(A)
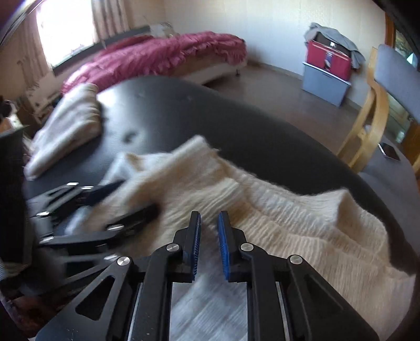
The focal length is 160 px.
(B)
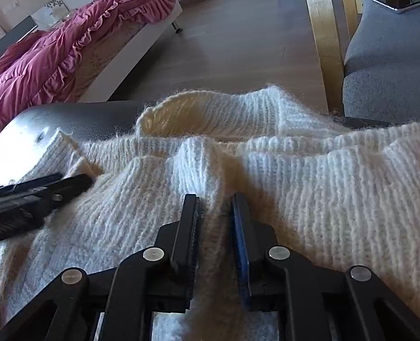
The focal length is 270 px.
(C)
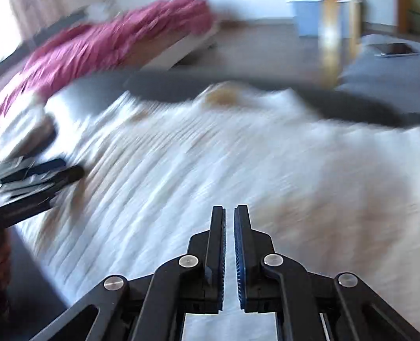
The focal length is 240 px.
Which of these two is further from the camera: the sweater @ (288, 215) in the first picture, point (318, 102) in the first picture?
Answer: Point (318, 102) in the first picture
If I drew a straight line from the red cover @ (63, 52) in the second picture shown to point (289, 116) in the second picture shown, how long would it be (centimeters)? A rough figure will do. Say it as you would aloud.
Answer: One hundred twenty centimetres
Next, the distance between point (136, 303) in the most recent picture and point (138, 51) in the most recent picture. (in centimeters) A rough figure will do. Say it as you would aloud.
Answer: One hundred forty-two centimetres
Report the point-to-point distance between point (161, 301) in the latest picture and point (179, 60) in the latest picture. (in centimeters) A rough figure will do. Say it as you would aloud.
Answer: One hundred seventy-three centimetres
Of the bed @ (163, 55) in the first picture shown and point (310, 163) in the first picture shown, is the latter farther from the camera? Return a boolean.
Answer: False
